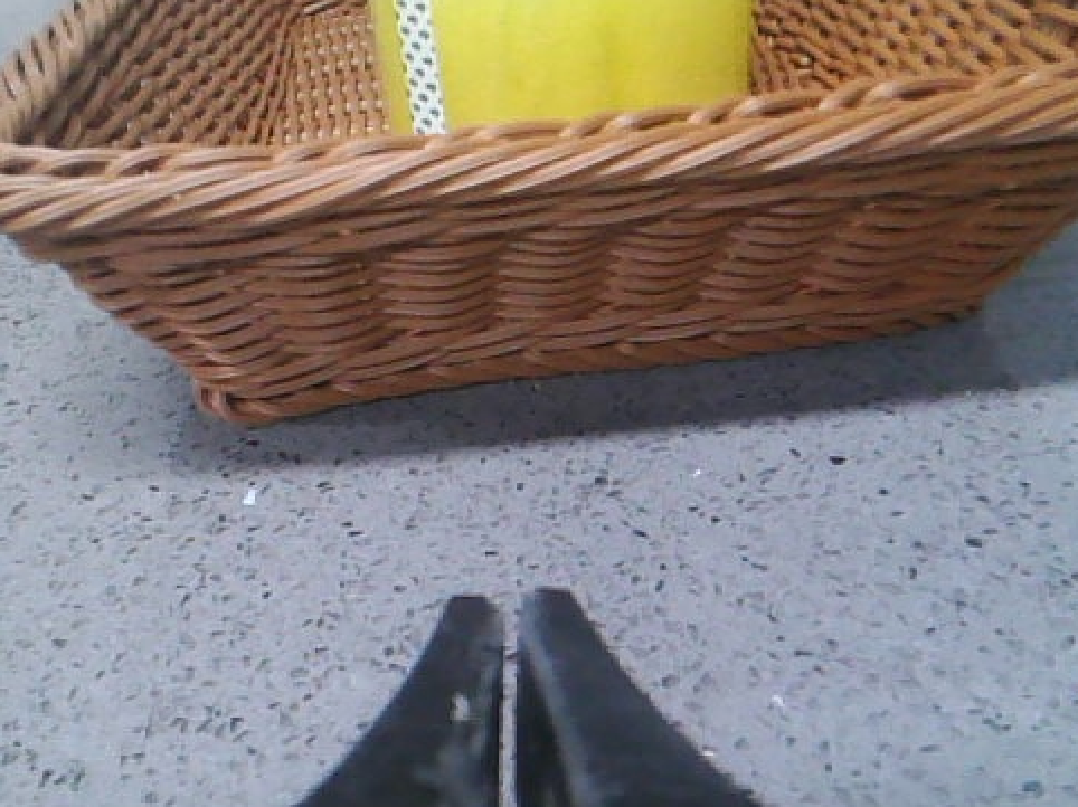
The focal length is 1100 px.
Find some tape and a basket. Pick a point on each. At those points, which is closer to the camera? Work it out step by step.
Tape: pixel (555, 21), depth ≈ 27.3 cm
Basket: pixel (569, 255), depth ≈ 19.9 cm
Depths: 19.9 < 27.3
Answer: basket
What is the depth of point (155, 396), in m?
0.25
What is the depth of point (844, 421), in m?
0.22
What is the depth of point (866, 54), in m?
0.32
